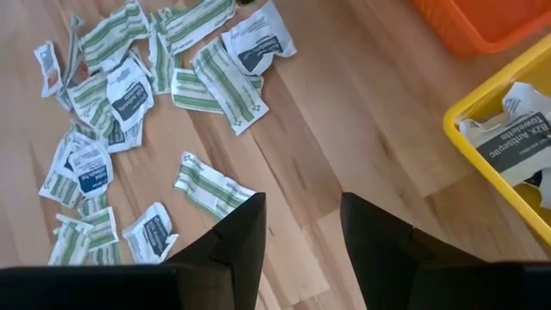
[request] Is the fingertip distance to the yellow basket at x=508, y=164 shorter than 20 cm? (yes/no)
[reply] yes
